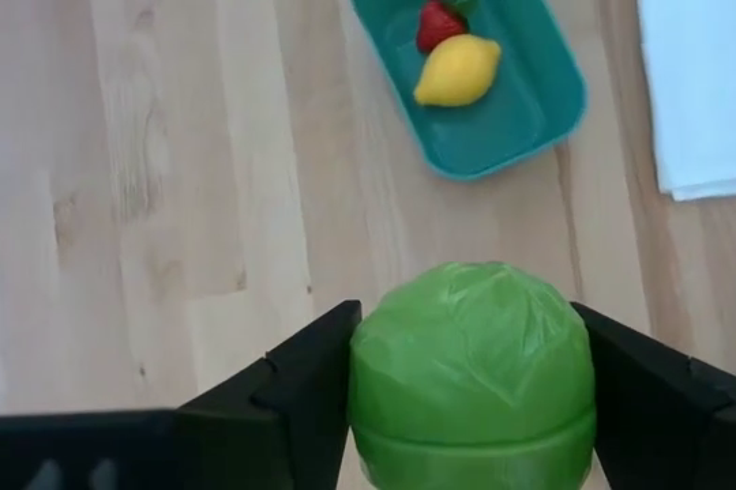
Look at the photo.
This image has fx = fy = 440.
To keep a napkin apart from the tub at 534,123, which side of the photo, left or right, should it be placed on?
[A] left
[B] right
A
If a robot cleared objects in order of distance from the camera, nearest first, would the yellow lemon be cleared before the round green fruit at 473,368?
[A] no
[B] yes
A
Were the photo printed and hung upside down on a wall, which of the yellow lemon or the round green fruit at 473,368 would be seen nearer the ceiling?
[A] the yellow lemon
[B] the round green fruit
B
